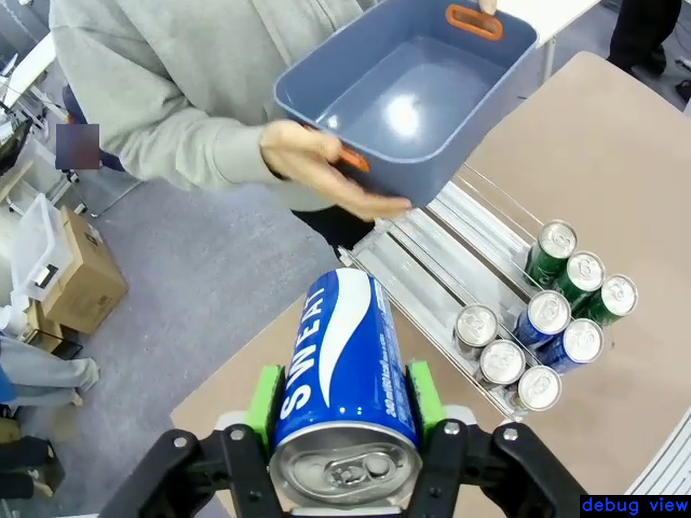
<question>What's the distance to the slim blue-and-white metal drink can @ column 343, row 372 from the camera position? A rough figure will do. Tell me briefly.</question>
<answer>About 5 inches.</answer>
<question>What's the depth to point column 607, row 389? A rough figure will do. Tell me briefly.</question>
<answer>That's 18 inches.</answer>
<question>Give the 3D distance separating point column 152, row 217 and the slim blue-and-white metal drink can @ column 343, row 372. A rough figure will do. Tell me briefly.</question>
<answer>Roughly 88 inches.</answer>
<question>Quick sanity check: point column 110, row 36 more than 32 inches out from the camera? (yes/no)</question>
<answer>No</answer>
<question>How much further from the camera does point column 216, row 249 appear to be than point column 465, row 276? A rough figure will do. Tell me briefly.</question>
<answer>49 inches farther.</answer>
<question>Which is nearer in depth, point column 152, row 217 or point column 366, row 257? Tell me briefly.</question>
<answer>Point column 366, row 257.</answer>
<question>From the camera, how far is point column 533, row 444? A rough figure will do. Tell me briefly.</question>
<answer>4 inches from the camera.</answer>
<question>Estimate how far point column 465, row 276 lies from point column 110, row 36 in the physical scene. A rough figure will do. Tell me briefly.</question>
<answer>Somewhere around 23 inches.</answer>
